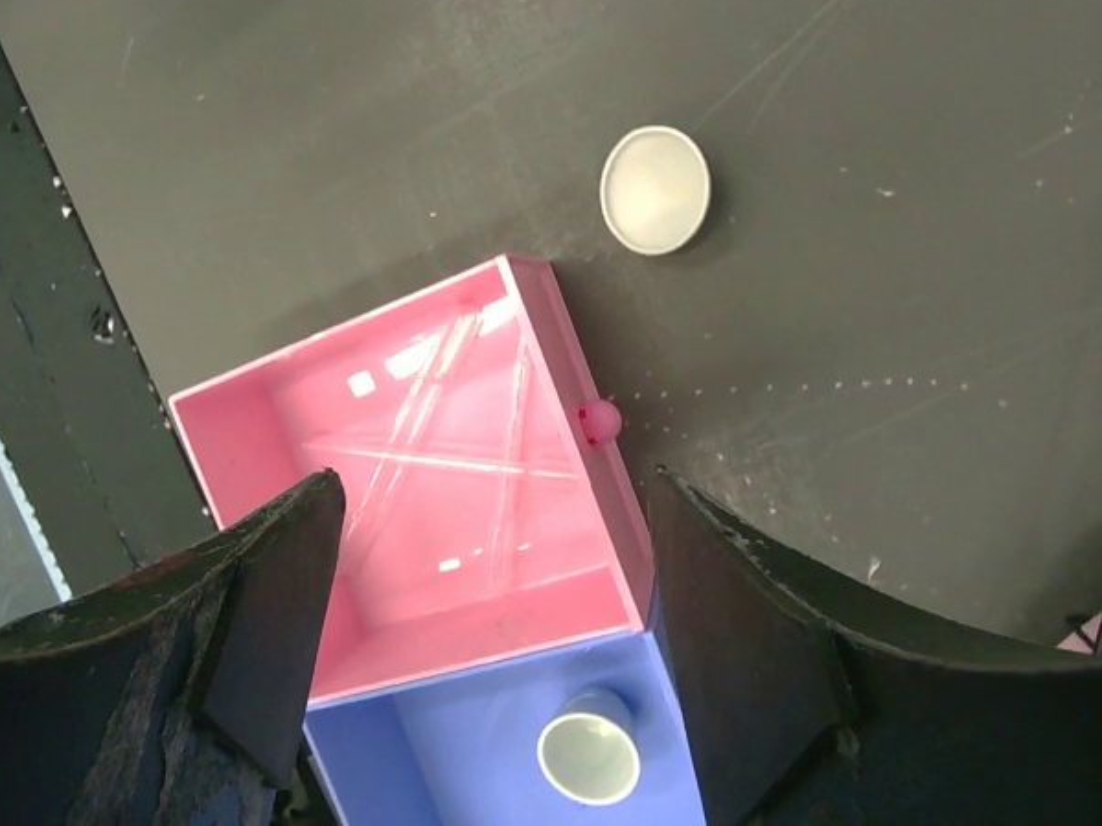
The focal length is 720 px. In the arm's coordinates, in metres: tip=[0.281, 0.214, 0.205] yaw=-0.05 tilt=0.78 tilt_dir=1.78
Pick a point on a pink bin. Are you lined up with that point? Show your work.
Pink bin: at (495, 536)
Spot straight below the gripper: (603, 382)
Error right in the picture ≈ -0.051 m
Error up in the picture ≈ -0.079 m
Picture right, in the arm's axes = (cos(yaw), sin(yaw)) = (cos(-0.05), sin(-0.05)) = (0.999, -0.050)
Picture up, in the arm's axes = (-sin(yaw), cos(yaw)) = (0.050, 0.999)
Move = error right × picture right + error up × picture up = -0.051 × (0.999, -0.050) + (-0.079) × (0.050, 0.999) = (-0.055, -0.076) m
Target = tip + move = (0.281, 0.214) + (-0.055, -0.076) = (0.226, 0.138) m
Distance to move = √((-0.055)² + (-0.076)²) = 0.094 m
Lined up (within 0.02 m)? 0.094 ≥ 0.02, so no
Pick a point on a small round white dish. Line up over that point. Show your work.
Small round white dish: at (654, 186)
Spot straight below the gripper: (603, 382)
Error right in the picture ≈ 0.022 m
Error up in the picture ≈ 0.085 m
Picture right, in the arm's axes = (cos(yaw), sin(yaw)) = (cos(-0.05), sin(-0.05)) = (0.999, -0.050)
Picture up, in the arm's axes = (-sin(yaw), cos(yaw)) = (0.050, 0.999)
Move = error right × picture right + error up × picture up = 0.022 × (0.999, -0.050) + 0.085 × (0.050, 0.999) = (0.026, 0.084) m
Target = tip + move = (0.281, 0.214) + (0.026, 0.084) = (0.307, 0.298) m
Distance to move = √(0.026² + 0.084²) = 0.088 m
Lined up before the move (within 0.02 m)? 0.088 ≥ 0.02, so no
